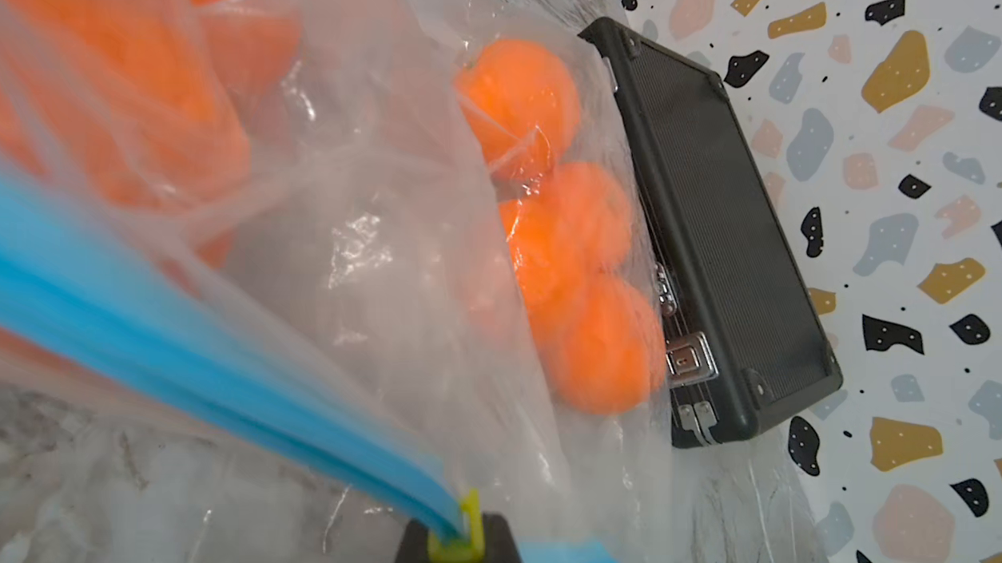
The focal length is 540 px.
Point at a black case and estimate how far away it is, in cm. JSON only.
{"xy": [749, 350], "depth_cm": 35.6}
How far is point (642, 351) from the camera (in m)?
0.28
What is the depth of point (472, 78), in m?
0.28
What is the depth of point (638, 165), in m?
0.38
